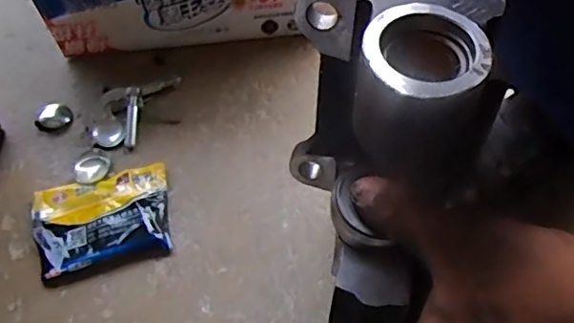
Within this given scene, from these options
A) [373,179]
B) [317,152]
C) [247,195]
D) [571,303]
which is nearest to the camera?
[571,303]

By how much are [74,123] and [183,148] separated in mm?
117

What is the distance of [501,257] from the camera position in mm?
219

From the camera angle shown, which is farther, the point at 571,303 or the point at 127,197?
the point at 127,197

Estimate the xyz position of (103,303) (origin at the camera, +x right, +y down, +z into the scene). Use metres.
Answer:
(-0.151, 0.117, 0.453)

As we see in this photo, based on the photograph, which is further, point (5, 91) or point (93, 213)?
point (5, 91)

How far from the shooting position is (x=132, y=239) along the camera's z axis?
466 mm

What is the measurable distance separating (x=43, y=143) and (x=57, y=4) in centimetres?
13.2

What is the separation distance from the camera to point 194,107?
0.539 metres

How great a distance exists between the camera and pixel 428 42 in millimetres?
198

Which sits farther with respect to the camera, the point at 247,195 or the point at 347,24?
the point at 247,195

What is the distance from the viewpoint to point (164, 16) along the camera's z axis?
543 millimetres

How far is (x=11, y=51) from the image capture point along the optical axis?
59.4cm

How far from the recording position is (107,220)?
470 millimetres

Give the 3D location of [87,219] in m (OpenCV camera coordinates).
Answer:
(-0.173, 0.050, 0.477)

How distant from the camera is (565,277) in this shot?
8.21 inches

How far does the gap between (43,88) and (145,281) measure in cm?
24.3

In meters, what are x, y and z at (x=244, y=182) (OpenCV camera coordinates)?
(-0.039, 0.019, 0.503)

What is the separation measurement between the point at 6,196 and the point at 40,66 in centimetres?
15.4

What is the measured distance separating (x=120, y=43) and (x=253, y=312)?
30.7cm

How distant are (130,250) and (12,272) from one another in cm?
10.4

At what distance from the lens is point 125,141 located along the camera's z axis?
522 millimetres

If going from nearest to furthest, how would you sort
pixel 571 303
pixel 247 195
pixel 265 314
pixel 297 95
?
1. pixel 571 303
2. pixel 265 314
3. pixel 247 195
4. pixel 297 95
